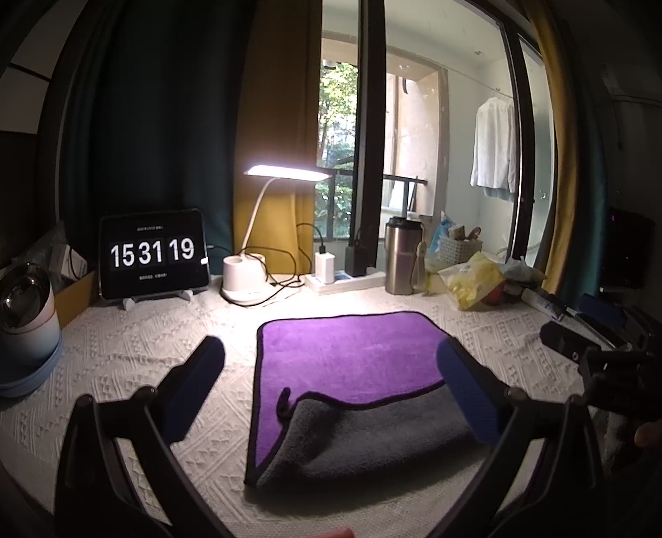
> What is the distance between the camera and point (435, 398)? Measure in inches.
9.4 inches from the camera.
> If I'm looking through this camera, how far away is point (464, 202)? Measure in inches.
Its depth is about 90.0 inches.
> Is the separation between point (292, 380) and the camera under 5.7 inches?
nope
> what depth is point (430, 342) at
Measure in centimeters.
It's 36.0 centimeters away.
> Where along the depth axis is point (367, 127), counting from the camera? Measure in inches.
Roughly 25.1 inches.
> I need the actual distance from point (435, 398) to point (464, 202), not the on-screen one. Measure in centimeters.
Somewhere around 253.2 centimeters.
